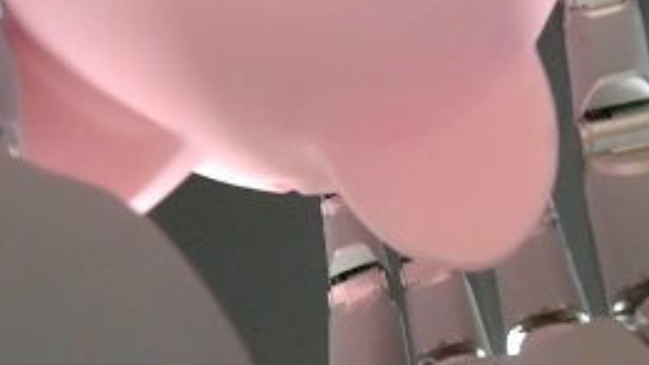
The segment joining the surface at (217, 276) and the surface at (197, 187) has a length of 0.149 m.
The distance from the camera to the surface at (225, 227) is 0.892 m.
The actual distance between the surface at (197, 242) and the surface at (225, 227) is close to 0.071 m.
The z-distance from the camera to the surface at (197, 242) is 0.933 m.
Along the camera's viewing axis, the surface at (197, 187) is 0.891 m out.
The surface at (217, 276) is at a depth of 0.942 m.
